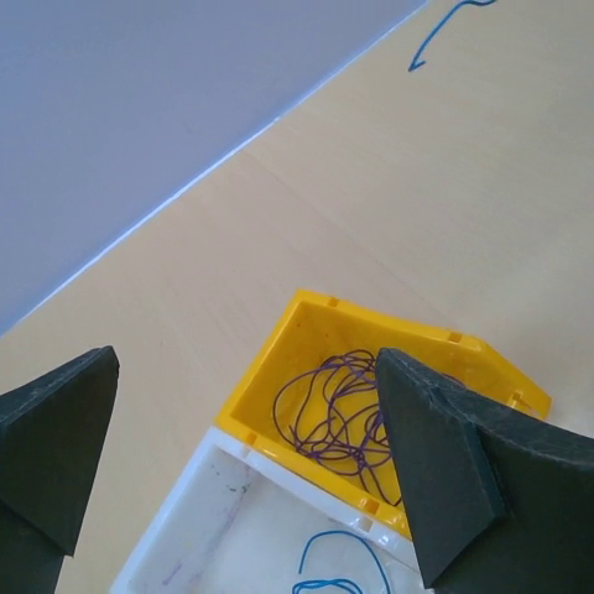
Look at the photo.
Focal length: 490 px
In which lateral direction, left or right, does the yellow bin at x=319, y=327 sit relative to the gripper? Right
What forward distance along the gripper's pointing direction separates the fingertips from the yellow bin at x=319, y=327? 14.1 cm
